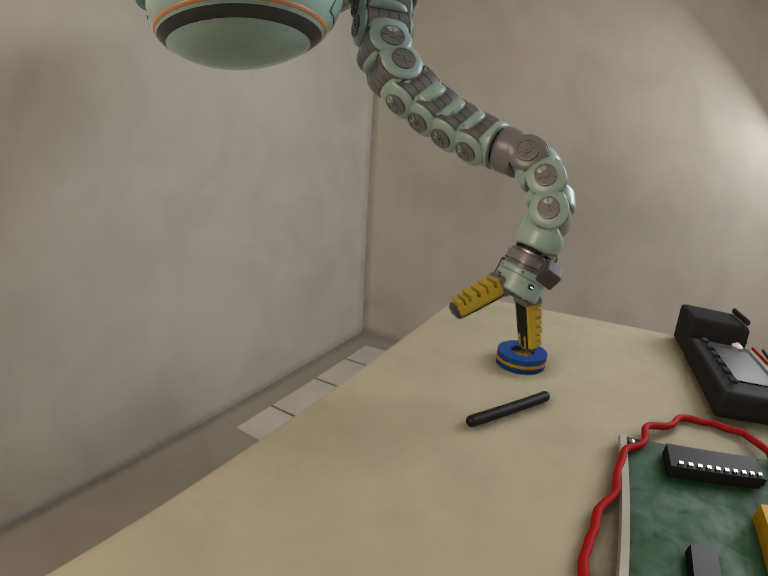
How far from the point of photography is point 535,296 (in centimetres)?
49.2

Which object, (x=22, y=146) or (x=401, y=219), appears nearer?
(x=22, y=146)

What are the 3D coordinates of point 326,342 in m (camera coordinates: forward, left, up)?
(2.392, 0.358, -0.339)

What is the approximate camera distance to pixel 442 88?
55.8 centimetres

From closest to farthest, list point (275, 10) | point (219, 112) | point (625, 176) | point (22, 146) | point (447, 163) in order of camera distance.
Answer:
1. point (275, 10)
2. point (22, 146)
3. point (219, 112)
4. point (625, 176)
5. point (447, 163)

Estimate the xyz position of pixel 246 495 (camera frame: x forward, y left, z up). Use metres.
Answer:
(0.366, 0.150, -0.227)

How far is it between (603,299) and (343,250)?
156.8cm

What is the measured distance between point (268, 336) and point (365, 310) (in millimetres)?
940

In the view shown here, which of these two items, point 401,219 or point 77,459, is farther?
point 401,219

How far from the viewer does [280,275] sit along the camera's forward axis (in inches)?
75.36

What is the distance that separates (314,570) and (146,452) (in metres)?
1.436

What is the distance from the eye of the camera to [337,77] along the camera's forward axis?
1.977 m

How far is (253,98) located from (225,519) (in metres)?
1.647

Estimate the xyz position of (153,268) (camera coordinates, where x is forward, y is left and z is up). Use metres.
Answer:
(1.264, 0.850, 0.072)

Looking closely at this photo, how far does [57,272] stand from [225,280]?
754 mm

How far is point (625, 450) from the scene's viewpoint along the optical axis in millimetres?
414

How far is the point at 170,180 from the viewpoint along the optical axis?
1256mm

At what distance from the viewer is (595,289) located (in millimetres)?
1954

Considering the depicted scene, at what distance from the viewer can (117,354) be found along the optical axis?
1.166 m

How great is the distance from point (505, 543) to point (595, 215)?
6.461ft

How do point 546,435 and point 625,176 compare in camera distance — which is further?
point 625,176

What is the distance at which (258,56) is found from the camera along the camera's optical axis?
1.706 feet

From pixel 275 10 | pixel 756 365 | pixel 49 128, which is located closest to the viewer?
pixel 275 10
